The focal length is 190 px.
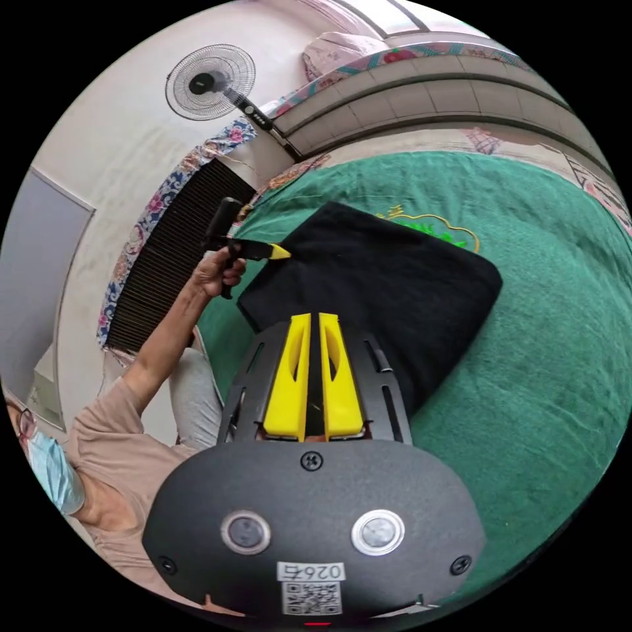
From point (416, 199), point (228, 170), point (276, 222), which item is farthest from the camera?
point (228, 170)

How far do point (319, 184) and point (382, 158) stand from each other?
0.871ft

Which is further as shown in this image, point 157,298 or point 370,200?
point 157,298

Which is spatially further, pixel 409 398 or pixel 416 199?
pixel 416 199

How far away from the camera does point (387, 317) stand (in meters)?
0.28

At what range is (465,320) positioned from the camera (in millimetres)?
205

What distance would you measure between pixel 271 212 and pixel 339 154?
0.45 metres

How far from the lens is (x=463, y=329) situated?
0.21 m

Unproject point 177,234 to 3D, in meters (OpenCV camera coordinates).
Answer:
(-1.008, -0.634, 1.027)

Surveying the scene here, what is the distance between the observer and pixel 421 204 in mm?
329

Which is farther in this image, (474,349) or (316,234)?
(316,234)

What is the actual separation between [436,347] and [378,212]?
349 mm

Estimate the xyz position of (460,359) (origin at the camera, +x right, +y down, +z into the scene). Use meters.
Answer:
(0.191, 0.048, 0.206)

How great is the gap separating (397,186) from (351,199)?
142 mm

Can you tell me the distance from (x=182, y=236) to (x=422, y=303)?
1.51 meters

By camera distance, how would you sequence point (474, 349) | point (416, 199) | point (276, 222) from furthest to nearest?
point (276, 222) → point (416, 199) → point (474, 349)

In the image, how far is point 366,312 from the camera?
29.6 cm

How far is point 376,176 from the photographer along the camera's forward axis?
43.7 cm

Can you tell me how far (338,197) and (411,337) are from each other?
50.8 cm

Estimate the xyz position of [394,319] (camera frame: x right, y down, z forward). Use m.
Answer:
(0.114, -0.005, 0.267)

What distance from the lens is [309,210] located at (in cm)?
61.6

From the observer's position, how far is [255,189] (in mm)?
1243

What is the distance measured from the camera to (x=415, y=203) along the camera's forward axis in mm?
338
